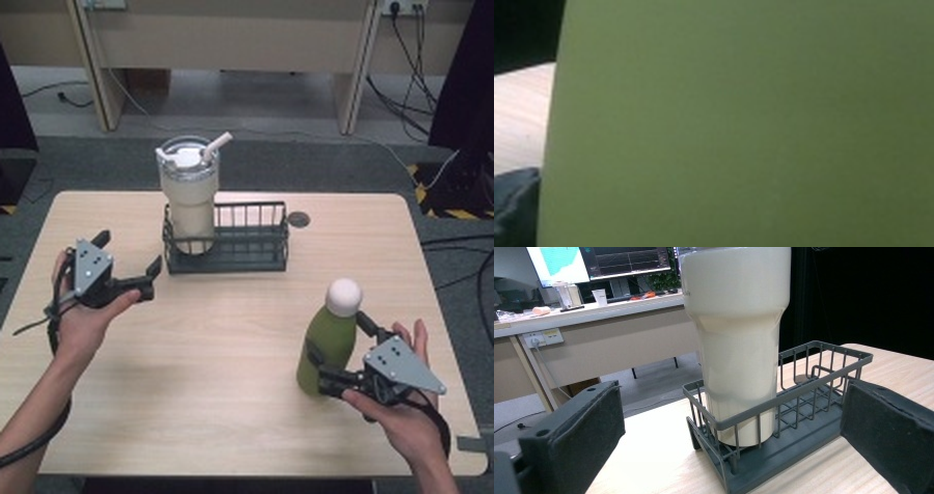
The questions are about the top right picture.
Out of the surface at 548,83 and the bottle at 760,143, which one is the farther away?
The surface at 548,83
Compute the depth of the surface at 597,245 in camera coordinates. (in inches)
2.6 inches
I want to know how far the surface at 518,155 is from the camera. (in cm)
47.2 centimetres
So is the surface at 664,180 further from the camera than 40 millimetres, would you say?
Yes
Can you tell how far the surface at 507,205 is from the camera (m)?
0.079 metres
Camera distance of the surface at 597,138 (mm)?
55 millimetres
